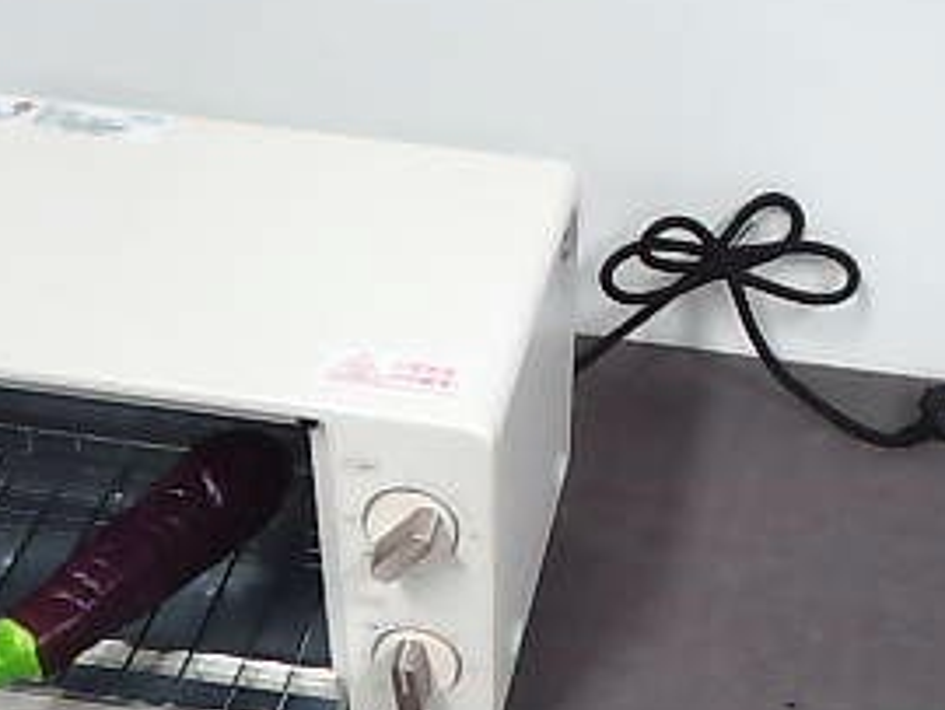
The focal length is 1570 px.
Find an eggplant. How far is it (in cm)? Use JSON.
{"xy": [218, 494], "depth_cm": 66.1}
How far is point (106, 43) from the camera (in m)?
0.900
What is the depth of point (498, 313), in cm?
62.0
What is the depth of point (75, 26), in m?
0.895
